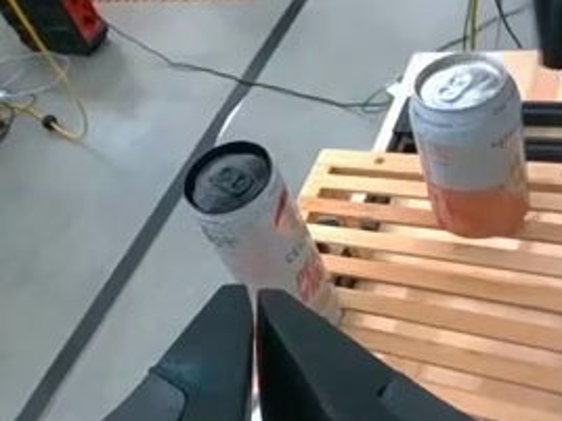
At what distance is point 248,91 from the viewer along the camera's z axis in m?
2.462

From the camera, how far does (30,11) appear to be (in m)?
2.928

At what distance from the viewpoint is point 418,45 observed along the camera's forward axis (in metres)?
2.321

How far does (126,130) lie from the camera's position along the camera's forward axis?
2542 mm

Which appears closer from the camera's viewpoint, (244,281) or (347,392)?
(347,392)

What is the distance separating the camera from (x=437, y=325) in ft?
1.521

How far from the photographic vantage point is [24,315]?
204.7 centimetres

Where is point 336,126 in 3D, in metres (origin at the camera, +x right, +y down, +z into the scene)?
(0.165, -0.265, 2.182)

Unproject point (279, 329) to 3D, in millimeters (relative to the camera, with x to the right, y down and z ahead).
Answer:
(-1, 15, 88)

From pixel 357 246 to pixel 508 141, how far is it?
5.42 inches

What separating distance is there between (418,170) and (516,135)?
0.120 metres

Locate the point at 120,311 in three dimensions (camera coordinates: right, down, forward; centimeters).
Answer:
(-47.0, 29.3, 193.9)

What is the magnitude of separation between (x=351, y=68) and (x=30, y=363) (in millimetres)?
1412

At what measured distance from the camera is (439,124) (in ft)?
1.432

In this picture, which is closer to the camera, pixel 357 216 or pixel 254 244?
pixel 254 244

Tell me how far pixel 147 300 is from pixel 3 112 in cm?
148.2

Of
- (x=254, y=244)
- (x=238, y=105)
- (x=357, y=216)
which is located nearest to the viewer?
(x=254, y=244)

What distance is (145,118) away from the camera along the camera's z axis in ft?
8.381

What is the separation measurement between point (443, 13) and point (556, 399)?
2.157 meters

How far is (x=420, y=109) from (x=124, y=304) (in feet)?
5.363

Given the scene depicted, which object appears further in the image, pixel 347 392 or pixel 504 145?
pixel 504 145

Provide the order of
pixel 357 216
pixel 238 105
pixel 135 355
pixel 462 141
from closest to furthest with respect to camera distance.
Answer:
pixel 462 141, pixel 357 216, pixel 135 355, pixel 238 105

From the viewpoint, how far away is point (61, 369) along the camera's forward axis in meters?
1.858
